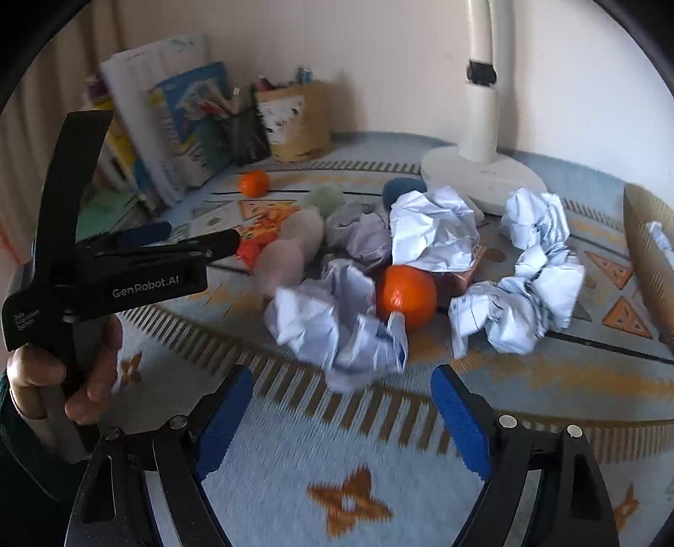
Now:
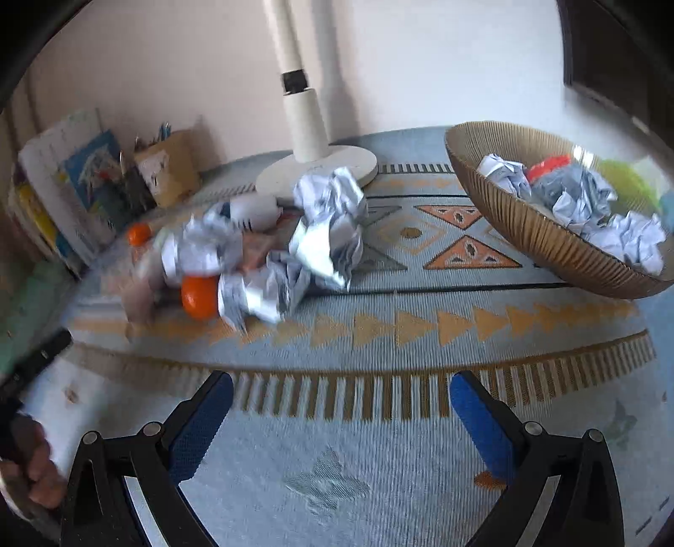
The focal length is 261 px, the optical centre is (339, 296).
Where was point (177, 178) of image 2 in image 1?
[308, 132]
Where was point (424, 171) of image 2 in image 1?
[580, 212]
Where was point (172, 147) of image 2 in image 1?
[312, 95]
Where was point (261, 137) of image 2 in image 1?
[413, 116]
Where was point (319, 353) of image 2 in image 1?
[537, 395]
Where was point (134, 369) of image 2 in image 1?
[263, 372]
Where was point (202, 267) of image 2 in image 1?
[440, 268]
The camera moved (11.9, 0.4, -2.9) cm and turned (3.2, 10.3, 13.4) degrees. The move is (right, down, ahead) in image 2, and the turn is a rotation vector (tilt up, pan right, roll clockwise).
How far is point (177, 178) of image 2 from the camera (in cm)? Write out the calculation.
Same point in image 1: (308, 132)
Lens distortion: too large to triangulate
Estimated depth: about 33.2 cm
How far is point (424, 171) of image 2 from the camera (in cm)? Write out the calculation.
Same point in image 1: (580, 212)
Lens distortion: too large to triangulate
Estimated depth: about 28.6 cm
